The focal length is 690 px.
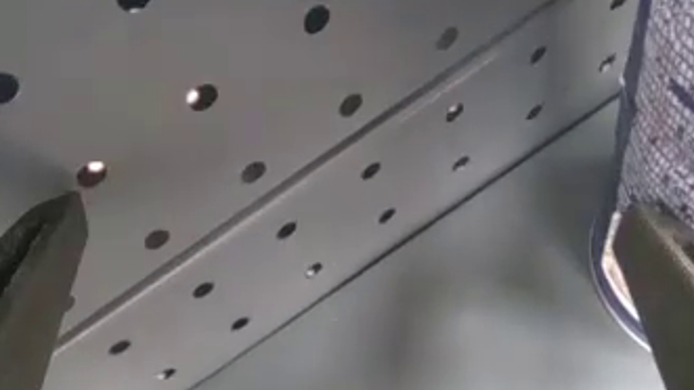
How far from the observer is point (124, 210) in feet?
0.419

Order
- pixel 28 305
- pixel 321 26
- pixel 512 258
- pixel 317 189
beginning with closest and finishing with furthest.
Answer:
pixel 28 305
pixel 321 26
pixel 317 189
pixel 512 258

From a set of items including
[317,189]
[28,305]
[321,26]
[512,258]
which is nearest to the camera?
[28,305]

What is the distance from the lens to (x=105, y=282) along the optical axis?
0.138 meters

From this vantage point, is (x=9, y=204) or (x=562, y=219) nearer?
(x=9, y=204)

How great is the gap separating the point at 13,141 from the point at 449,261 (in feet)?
0.403

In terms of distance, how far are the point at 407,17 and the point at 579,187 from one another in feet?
0.287

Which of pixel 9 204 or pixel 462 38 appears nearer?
pixel 9 204

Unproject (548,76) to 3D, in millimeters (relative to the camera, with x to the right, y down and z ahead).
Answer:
(49, -29, 177)

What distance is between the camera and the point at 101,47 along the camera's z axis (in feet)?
0.337

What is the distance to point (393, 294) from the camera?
7.54 inches

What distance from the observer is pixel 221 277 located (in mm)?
159

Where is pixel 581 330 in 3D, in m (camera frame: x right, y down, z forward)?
(0.060, 0.035, 0.179)

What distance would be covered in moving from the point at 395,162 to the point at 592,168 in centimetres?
6.6

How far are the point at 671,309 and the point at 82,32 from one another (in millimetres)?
101

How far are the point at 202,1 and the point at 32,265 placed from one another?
48 millimetres

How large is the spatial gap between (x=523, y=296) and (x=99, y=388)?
0.112 m

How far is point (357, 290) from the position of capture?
0.636ft

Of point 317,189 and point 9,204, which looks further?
point 317,189

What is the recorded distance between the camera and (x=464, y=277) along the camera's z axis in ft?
0.624

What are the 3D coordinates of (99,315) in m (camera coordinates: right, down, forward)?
(-0.053, 0.026, 0.144)

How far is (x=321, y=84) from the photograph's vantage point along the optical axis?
0.441ft

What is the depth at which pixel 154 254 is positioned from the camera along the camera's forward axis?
141 mm
